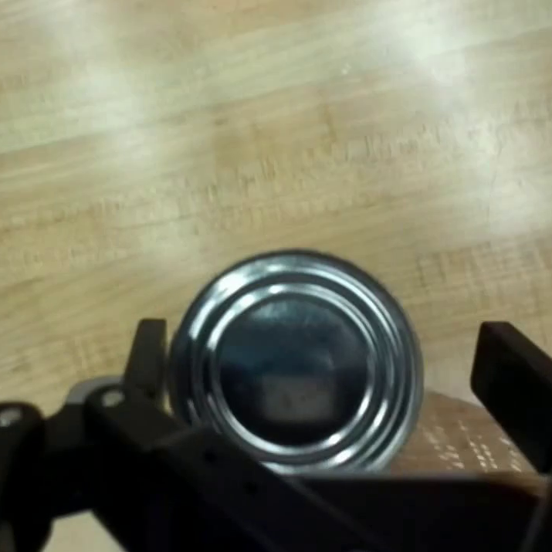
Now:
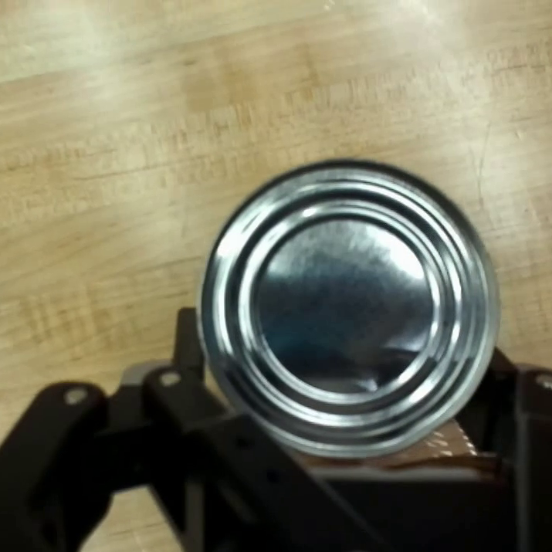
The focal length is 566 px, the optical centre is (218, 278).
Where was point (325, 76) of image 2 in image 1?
[343, 132]
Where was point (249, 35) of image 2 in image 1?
[273, 95]
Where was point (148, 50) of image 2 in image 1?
[181, 111]
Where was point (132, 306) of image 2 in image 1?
hidden
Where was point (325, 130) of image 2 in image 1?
[343, 181]
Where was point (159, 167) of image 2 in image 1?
[192, 217]
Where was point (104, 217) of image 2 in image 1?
[142, 263]
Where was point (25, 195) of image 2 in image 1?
[70, 244]
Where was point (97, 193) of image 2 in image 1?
[136, 241]
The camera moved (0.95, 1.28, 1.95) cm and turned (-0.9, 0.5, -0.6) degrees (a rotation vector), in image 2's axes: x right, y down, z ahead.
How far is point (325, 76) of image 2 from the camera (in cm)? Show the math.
In image 1: (343, 132)
Lens distortion: small
Corrected for the turn = (343, 132) rotated by (0.9, -0.5, 0.6) degrees = (340, 124)
Parallax in y = 124 - 76 = 48 px
Pixels from centre = 124 - 278 = -154 px
Depth = (focal length × move down - pixels from centre × move ahead) / parallax = (566 × 1.28 - (-154) × 1.95) / 48 = (724.48 - (-300.3)) / 48 = 1024.78 / 48 = 21.3 cm
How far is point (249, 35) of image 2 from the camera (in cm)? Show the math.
In image 1: (273, 95)
Lens distortion: small
Corrected for the turn = (273, 95) rotated by (0.9, -0.5, 0.6) degrees = (270, 86)
Parallax in y = 86 - 35 = 51 px
Pixels from centre = 86 - 278 = -192 px
Depth = (focal length × move down - pixels from centre × move ahead) / parallax = (566 × 1.28 - (-192) × 1.95) / 51 = (724.48 - (-374.4)) / 51 = 1098.88 / 51 = 21.5 cm
